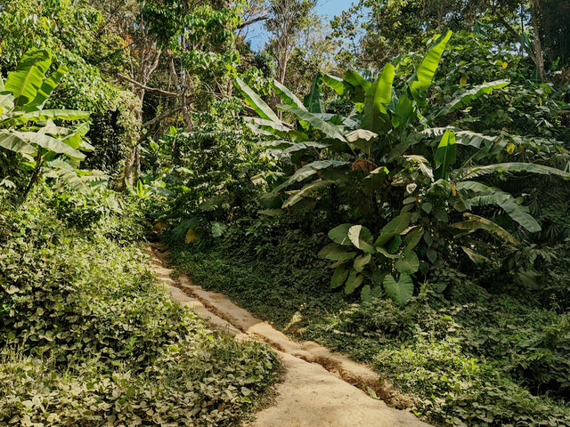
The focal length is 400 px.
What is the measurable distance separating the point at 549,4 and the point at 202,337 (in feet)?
36.8

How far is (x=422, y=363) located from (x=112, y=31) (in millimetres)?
15390

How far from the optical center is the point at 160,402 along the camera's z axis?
2.97 meters

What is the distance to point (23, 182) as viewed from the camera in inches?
224

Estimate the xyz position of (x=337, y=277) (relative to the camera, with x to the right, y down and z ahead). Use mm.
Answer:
(800, 992, 6172)

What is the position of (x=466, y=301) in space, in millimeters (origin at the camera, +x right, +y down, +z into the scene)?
(2601, 1259, 5766)

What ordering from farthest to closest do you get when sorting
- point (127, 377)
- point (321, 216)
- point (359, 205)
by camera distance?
point (321, 216), point (359, 205), point (127, 377)

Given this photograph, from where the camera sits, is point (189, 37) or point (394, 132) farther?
point (189, 37)

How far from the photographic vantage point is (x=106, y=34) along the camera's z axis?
11.7 meters

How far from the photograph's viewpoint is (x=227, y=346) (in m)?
3.88

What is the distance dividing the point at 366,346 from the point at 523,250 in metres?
3.57

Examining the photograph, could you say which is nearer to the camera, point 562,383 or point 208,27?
point 562,383

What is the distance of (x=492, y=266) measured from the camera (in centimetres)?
670

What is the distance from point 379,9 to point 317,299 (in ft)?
43.7

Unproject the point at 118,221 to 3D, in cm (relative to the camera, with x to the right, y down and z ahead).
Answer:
(-322, 15, 775)

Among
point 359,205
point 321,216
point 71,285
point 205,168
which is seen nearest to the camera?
point 71,285

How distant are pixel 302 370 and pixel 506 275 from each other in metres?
4.45

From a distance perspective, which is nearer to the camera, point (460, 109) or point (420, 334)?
point (420, 334)

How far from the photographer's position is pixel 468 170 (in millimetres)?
6500

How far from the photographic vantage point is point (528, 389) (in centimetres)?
379

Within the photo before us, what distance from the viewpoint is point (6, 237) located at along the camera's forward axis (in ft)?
14.9

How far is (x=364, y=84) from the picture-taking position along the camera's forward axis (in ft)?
22.2

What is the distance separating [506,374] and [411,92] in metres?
4.46
